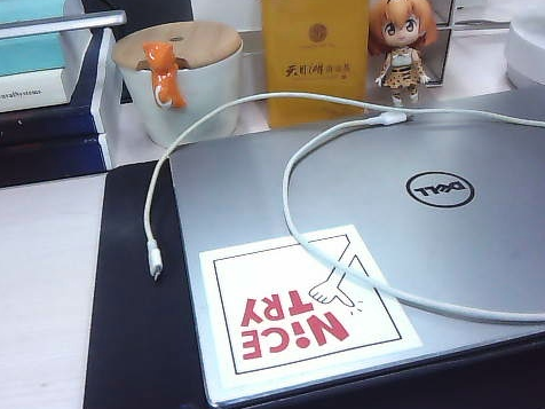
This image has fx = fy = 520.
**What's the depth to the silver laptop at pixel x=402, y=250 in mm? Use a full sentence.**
The camera is separated from the silver laptop at pixel x=402, y=250 by 289 mm.

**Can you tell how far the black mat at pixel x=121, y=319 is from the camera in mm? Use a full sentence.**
The distance from the camera to the black mat at pixel x=121, y=319 is 286 mm.

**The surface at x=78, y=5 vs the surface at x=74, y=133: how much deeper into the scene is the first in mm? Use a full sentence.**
Taking the surface at x=74, y=133 as the reference, the surface at x=78, y=5 is farther away by 115 mm.

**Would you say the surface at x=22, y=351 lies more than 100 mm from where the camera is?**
Yes

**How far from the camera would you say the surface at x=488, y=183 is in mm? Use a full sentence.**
Along the camera's viewing axis, the surface at x=488, y=183 is 337 mm out.

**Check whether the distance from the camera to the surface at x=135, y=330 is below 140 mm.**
No

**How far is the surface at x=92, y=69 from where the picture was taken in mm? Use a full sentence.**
The distance from the camera to the surface at x=92, y=69 is 473 mm.

